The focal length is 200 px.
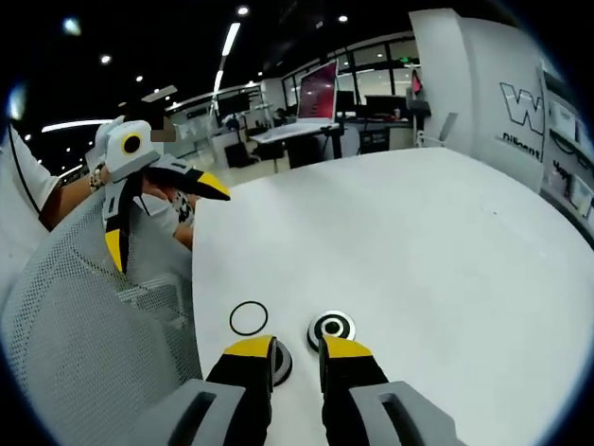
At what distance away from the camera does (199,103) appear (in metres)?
3.831

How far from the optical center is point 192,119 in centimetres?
395.1

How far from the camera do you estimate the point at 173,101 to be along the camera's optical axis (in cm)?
350.3

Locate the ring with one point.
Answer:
(248, 318)

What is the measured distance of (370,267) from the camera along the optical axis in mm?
231

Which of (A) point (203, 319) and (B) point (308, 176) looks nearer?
(A) point (203, 319)

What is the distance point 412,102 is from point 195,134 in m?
4.546

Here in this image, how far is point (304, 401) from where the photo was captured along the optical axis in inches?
4.49

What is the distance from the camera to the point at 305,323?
180 mm

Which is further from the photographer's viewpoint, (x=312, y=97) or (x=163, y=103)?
(x=163, y=103)

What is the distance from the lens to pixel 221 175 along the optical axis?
3.129 m

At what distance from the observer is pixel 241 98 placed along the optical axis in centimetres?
274.1

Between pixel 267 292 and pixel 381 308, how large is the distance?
0.129 metres

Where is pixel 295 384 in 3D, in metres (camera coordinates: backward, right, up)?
(-0.127, -0.001, -0.135)

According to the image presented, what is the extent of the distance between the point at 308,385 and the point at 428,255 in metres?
0.221

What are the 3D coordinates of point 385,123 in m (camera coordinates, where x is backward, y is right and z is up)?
(-1.734, 0.899, 1.037)

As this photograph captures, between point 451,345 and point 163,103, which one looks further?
point 163,103

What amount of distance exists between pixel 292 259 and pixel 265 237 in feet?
0.238
